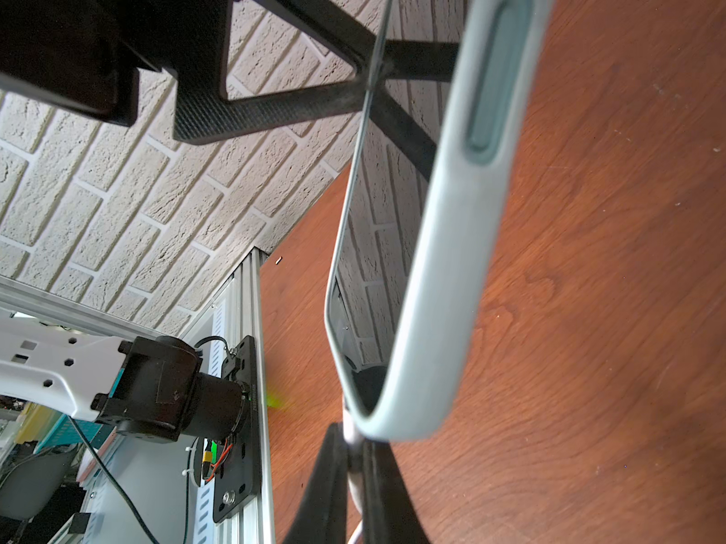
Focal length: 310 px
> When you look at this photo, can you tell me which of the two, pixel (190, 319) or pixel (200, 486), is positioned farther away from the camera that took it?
Pixel (190, 319)
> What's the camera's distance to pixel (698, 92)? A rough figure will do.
About 20 cm
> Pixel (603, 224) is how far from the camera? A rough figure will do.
About 20 cm
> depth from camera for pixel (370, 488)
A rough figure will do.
About 7 cm
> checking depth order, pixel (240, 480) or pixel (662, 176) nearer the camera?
Pixel (662, 176)
